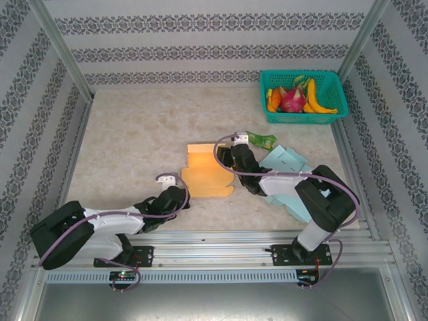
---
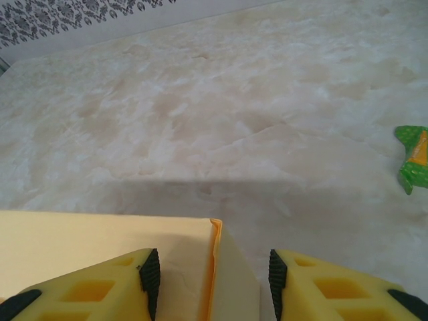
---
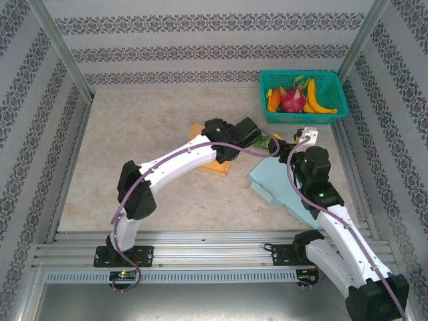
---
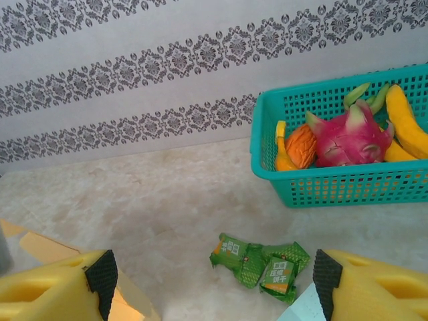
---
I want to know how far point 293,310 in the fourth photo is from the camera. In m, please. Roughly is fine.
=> 0.29
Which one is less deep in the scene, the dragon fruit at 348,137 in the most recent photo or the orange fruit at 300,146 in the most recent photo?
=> dragon fruit
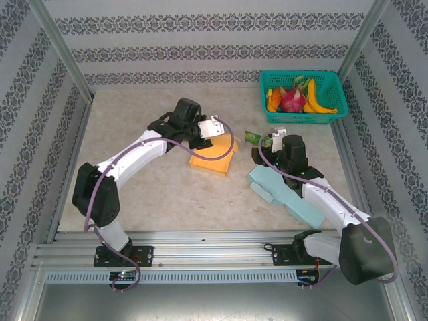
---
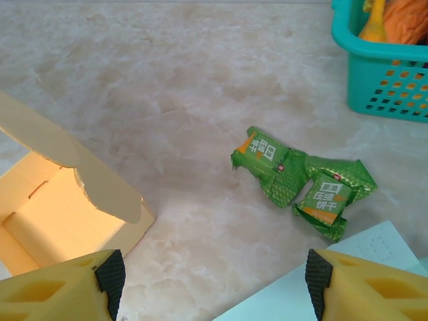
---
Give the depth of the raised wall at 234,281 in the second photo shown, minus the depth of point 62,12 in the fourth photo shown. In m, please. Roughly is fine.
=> -0.37
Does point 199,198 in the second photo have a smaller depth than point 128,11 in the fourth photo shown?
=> yes
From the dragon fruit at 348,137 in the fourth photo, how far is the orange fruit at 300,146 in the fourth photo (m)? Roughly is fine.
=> 0.08
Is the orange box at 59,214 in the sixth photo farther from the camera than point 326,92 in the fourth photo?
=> no
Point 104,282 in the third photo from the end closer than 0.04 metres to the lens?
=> no
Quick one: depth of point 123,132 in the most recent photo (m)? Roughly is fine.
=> 0.33
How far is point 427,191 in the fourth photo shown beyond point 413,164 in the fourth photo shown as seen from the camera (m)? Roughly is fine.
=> 0.06
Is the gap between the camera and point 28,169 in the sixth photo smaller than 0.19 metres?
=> no
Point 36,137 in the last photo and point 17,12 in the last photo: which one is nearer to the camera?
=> point 36,137 in the last photo
